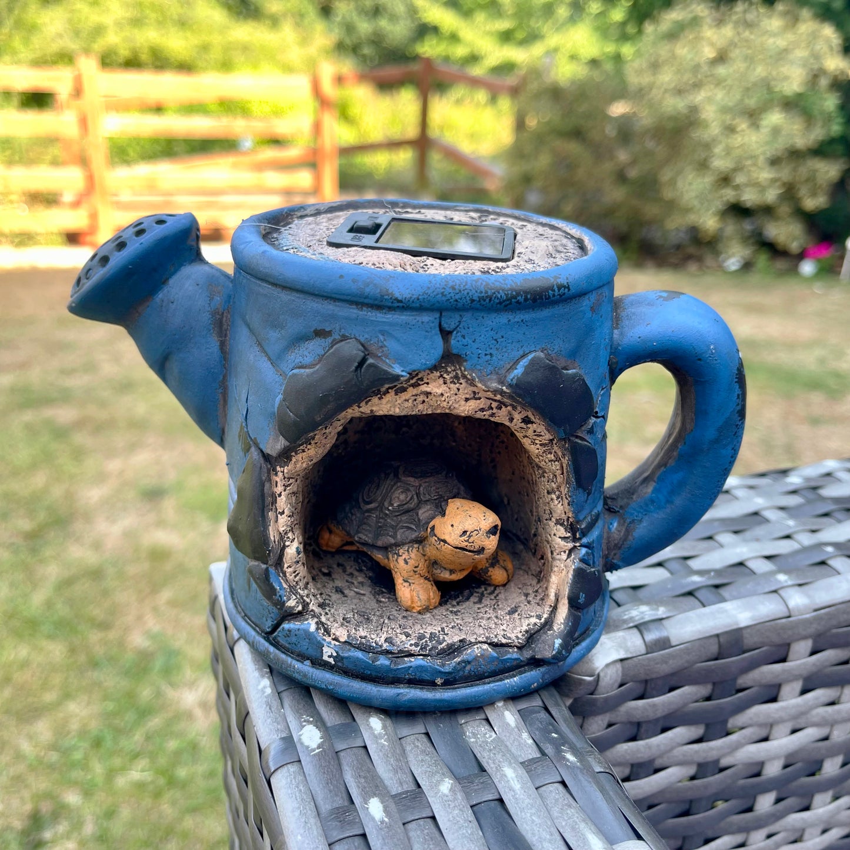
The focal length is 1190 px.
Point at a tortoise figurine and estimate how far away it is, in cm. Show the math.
Position in the image: (419, 530)
Edges: (343, 503), (513, 565)
Span in the image = sqrt((513 - 343)^2 + (565 - 503)^2) = 181 px
Actual span: about 5.7 cm
Distance = focal length * actual span / span in the image = 1190 * 5.7 / 181 = 37.5 cm
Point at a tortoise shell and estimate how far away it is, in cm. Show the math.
Position in the image: (399, 502)
Edges: (342, 528), (456, 477)
Span in the image = sqrt((456 - 342)^2 + (528 - 477)^2) = 125 px
Actual span: about 4.0 cm
Distance = focal length * actual span / span in the image = 1190 * 4.0 / 125 = 38.1 cm
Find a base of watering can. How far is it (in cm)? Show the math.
Position in the image: (406, 691)
Edges: (236, 630), (580, 660)
Span in the image = sqrt((580 - 236)^2 + (660 - 630)^2) = 345 px
Actual span: about 9.8 cm
Distance = focal length * actual span / span in the image = 1190 * 9.8 / 345 = 33.8 cm
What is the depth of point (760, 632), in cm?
37.3
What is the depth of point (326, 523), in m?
0.40
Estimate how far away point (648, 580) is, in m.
0.40
